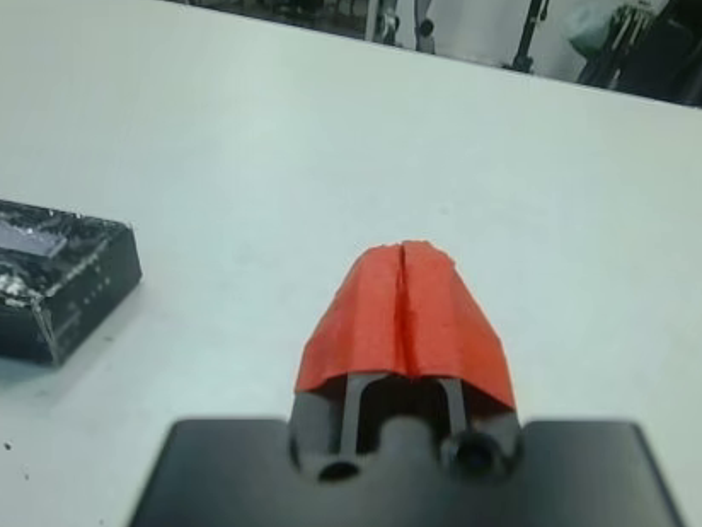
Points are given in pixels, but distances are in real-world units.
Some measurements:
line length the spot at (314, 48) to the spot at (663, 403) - 21.1 inches
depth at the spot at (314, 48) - 23.7 inches
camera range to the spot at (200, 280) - 8.8 inches
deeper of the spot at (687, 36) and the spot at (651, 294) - the spot at (687, 36)
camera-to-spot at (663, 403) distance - 7.5 inches
